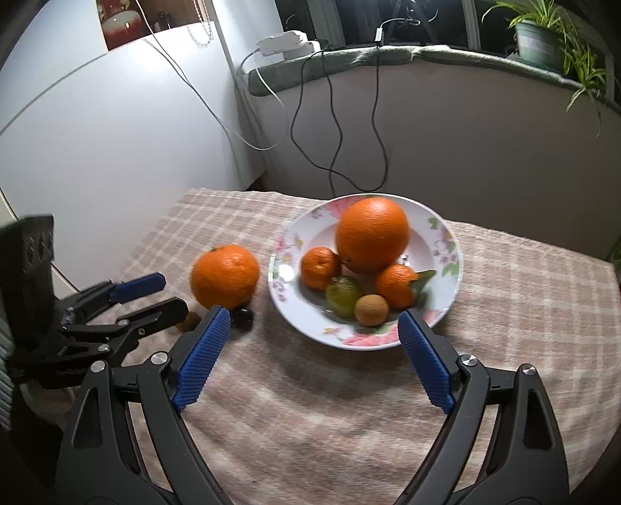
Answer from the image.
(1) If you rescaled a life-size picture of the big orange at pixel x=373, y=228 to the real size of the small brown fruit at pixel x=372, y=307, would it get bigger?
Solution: no
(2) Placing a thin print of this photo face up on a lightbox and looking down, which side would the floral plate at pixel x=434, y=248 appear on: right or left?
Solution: right
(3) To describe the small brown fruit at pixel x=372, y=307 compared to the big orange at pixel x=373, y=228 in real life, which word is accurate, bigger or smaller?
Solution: smaller
